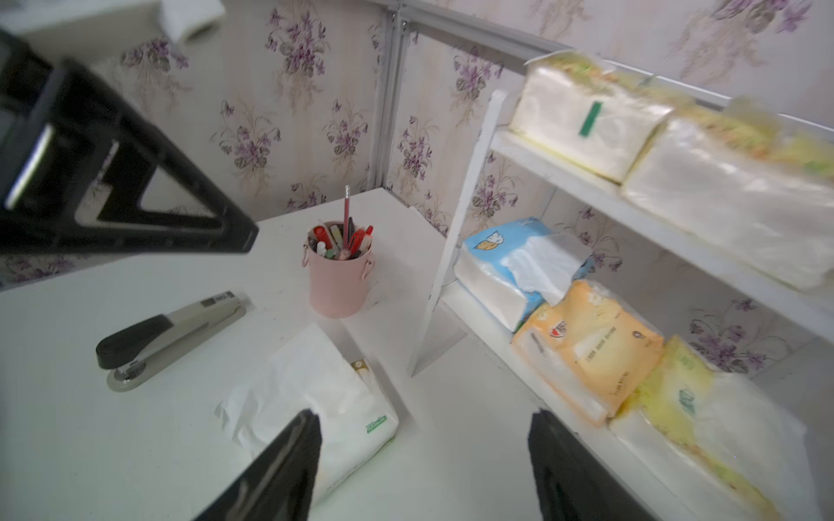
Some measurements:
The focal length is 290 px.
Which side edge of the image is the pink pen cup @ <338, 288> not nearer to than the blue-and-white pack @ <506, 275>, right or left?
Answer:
right
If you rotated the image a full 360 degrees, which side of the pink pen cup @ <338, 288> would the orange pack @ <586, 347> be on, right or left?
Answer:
right
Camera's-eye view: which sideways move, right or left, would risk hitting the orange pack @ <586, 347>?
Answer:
right
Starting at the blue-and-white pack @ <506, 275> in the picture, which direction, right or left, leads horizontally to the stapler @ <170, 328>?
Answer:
left
